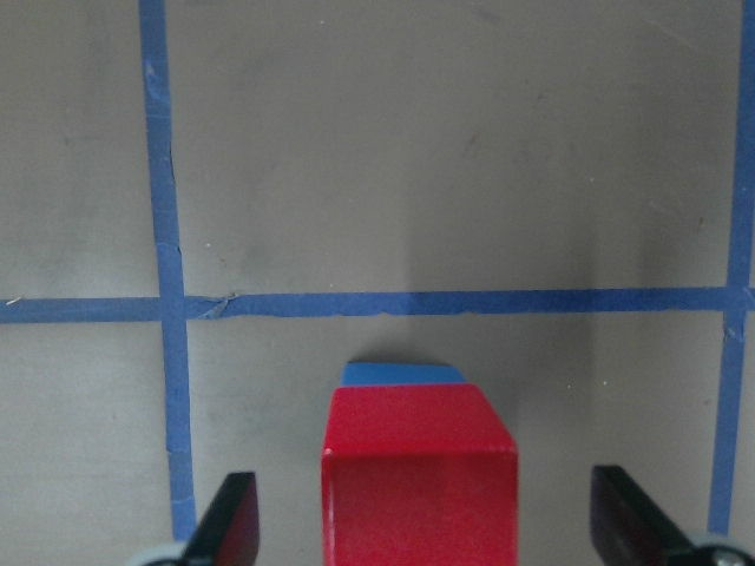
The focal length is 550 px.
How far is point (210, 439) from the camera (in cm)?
23.3
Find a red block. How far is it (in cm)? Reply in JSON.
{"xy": [420, 484], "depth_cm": 14.0}
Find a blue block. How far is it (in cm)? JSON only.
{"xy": [402, 375], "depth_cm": 21.4}
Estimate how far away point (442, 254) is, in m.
0.225
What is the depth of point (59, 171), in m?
0.217
